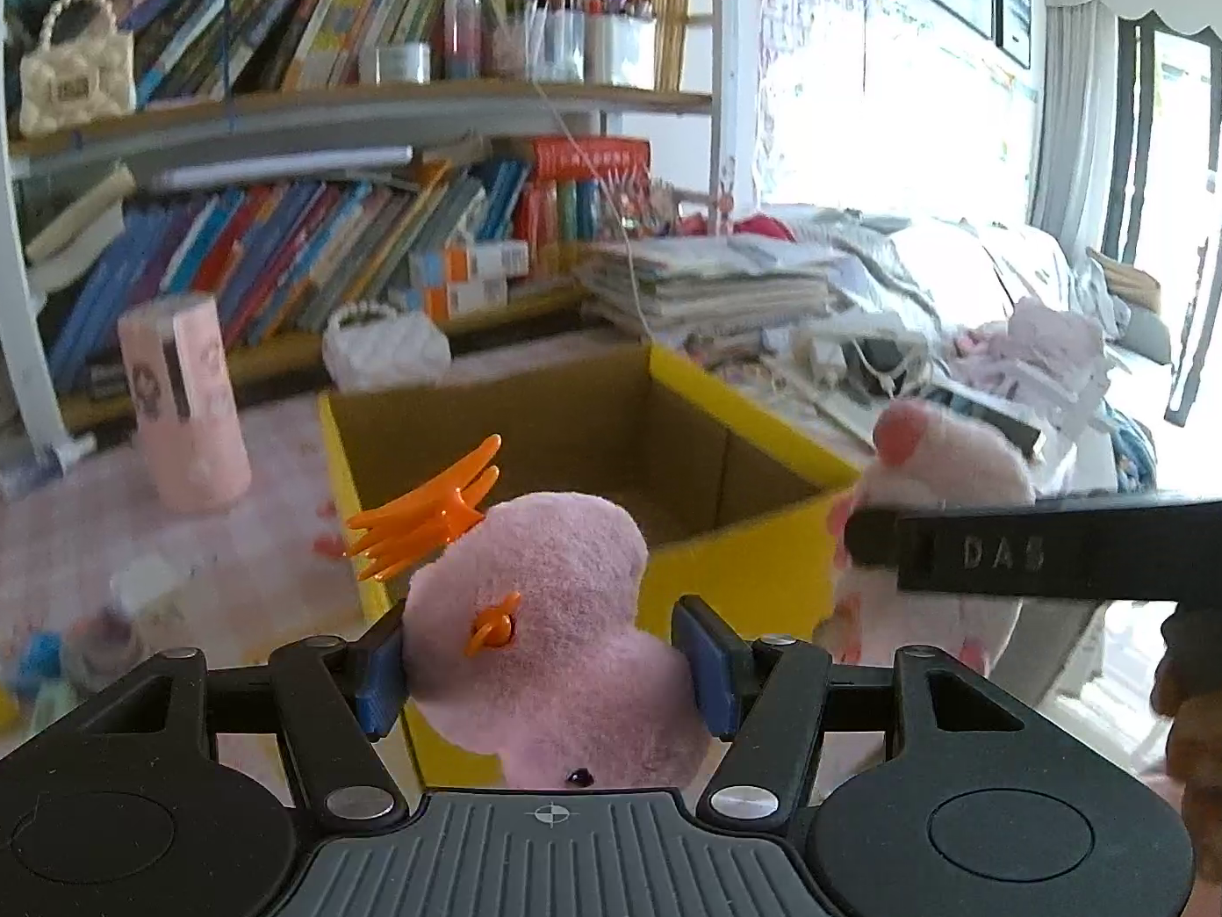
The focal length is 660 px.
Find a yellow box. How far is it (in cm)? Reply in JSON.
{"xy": [737, 576], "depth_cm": 28.4}
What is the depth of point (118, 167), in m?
0.55
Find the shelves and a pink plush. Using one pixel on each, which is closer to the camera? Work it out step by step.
Shelves: at (342, 102), depth ≈ 64.2 cm
Pink plush: at (544, 638), depth ≈ 11.3 cm
Depths: 11.3 < 64.2
Answer: pink plush
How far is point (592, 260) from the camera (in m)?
0.85
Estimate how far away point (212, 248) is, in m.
0.65
